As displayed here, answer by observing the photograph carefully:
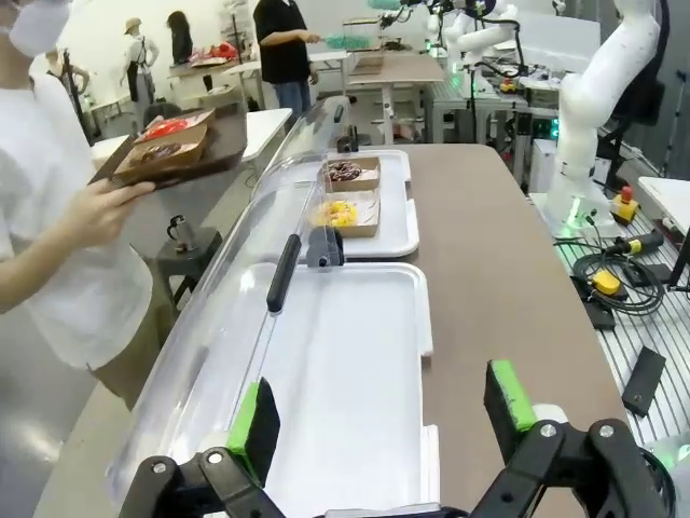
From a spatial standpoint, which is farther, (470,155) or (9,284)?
(470,155)

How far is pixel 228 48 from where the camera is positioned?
3.73m

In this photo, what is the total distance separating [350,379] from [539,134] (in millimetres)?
2348

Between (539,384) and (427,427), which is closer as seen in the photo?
(427,427)

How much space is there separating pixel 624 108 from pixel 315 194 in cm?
272.5

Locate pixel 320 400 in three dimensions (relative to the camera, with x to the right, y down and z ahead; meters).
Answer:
(-0.027, 0.161, 0.441)

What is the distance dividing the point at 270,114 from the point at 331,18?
2.53 m

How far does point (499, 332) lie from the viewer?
1.651 ft

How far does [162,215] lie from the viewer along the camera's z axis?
8.619ft

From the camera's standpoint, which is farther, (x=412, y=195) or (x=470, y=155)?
(x=470, y=155)

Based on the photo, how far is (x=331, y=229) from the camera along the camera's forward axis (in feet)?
1.97

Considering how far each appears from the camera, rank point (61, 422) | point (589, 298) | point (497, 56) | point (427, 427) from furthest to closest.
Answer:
1. point (497, 56)
2. point (61, 422)
3. point (589, 298)
4. point (427, 427)

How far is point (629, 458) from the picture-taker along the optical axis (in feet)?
0.23

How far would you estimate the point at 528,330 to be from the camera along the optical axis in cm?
49.8

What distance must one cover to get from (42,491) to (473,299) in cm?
181.1

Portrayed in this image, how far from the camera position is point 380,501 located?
13.06 inches

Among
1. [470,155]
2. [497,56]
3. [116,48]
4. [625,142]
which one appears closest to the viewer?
[470,155]

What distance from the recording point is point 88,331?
1.977 feet

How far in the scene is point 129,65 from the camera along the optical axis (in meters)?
3.20

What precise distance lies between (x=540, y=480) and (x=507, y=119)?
280.2 cm

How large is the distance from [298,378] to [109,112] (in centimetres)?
541.6

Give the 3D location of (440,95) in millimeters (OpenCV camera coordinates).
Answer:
(596, -1036, 2205)

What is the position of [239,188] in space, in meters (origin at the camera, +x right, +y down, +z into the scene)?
(-0.779, -0.570, 2.839)
